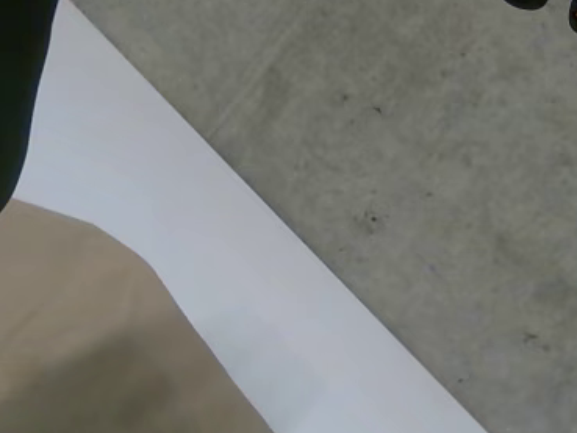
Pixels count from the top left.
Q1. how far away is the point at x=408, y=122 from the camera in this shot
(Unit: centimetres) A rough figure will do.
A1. 64 cm

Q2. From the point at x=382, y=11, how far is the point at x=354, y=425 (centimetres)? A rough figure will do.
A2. 41 cm

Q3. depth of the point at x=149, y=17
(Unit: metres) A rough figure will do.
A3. 0.74 m

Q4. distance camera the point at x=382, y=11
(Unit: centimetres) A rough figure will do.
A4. 63 cm

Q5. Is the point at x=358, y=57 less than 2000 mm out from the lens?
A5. yes

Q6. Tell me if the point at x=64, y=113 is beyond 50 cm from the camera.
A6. yes

